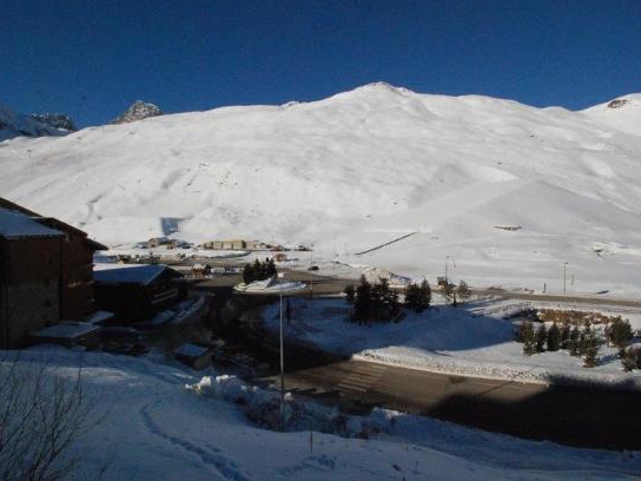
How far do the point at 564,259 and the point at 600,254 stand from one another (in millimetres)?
7809

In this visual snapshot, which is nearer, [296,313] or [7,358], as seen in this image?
[7,358]

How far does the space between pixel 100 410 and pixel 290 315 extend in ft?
65.6

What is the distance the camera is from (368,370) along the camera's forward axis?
22343mm

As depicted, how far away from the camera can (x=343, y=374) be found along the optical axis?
21.9 m

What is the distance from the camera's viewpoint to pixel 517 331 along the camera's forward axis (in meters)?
28.6

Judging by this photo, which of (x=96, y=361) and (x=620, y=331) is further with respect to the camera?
(x=620, y=331)

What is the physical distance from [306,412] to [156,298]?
1916 cm

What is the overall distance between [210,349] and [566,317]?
76.3ft

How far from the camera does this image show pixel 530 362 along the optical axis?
2279 centimetres

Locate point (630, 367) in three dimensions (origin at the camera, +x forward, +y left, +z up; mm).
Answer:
(21336, -14563, -5941)

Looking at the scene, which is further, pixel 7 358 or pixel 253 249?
pixel 253 249

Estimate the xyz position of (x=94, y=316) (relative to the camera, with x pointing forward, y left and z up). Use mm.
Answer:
(28047, 13513, -4552)

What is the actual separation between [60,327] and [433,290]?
1181 inches

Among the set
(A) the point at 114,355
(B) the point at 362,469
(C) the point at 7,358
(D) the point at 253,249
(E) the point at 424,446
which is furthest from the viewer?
(D) the point at 253,249

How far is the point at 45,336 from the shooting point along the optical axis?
22630 mm

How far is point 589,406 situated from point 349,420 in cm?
1034

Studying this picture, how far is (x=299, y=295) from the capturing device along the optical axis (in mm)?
39535

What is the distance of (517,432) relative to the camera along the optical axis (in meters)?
16.4

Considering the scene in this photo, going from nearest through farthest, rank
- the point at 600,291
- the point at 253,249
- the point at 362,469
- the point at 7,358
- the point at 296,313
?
the point at 362,469 → the point at 7,358 → the point at 296,313 → the point at 600,291 → the point at 253,249

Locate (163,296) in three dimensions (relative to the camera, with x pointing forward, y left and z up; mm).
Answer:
(32904, 11105, -3955)

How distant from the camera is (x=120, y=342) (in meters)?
25.3

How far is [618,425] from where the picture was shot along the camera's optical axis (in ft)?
55.2
